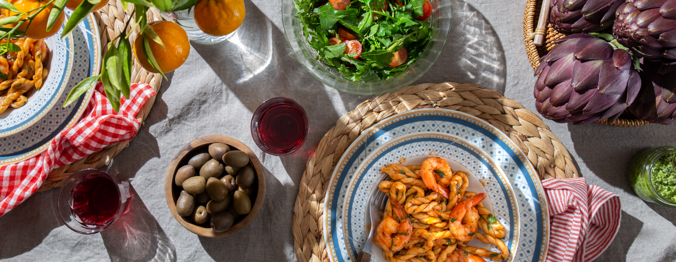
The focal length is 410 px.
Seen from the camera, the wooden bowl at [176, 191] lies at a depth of 0.519 meters.
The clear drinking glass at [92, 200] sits 0.557 meters from the camera.
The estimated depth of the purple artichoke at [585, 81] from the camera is 0.464 meters.
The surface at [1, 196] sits 0.542 meters from the camera.
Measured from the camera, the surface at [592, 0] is 0.453 meters away.
